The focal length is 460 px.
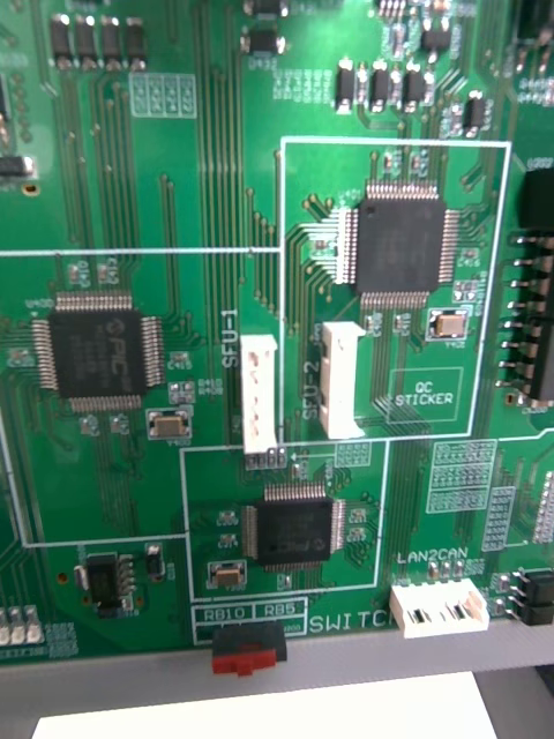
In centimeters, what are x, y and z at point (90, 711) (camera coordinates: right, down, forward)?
(-2.7, 5.1, 6.7)

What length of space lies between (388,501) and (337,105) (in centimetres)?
4.8

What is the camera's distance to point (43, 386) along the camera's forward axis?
0.051 metres

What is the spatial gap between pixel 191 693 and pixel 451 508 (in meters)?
0.048

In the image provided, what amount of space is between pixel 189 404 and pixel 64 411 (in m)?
0.015

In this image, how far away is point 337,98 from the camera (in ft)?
0.149

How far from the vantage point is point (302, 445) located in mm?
57

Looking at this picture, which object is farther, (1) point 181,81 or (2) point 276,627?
(2) point 276,627

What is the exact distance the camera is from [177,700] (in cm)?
6.8

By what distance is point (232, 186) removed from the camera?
0.154ft

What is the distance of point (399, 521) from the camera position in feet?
0.205

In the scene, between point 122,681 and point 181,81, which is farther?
point 122,681

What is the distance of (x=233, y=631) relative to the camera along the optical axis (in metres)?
0.064

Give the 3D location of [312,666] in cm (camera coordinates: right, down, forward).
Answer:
(0.6, 4.6, 6.9)

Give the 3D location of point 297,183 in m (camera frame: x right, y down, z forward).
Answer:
(0.003, -0.020, 0.048)

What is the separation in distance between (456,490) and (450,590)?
16 millimetres

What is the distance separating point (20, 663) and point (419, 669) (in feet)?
0.198

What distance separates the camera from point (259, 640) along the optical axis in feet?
0.204

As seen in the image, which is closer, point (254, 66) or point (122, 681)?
point (254, 66)

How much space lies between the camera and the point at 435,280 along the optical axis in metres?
0.052

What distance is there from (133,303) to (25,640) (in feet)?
0.163
